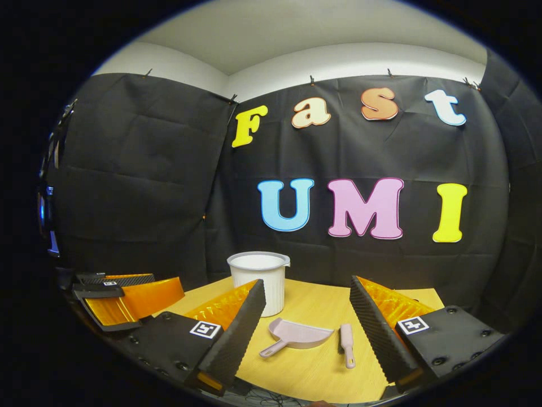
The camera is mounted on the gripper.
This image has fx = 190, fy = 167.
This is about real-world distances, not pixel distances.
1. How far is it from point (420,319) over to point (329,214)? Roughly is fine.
83 centimeters
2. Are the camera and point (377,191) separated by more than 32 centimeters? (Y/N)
Y
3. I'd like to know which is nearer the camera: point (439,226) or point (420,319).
point (420,319)
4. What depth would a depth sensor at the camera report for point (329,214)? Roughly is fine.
85 centimeters
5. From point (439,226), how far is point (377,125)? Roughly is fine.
65 centimeters
